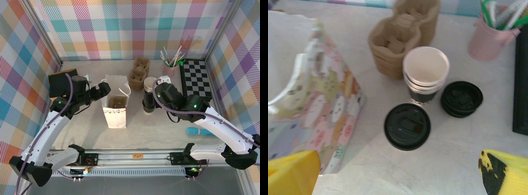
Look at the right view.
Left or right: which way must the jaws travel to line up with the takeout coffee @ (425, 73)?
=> Right.
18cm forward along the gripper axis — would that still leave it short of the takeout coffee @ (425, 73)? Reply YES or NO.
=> YES.
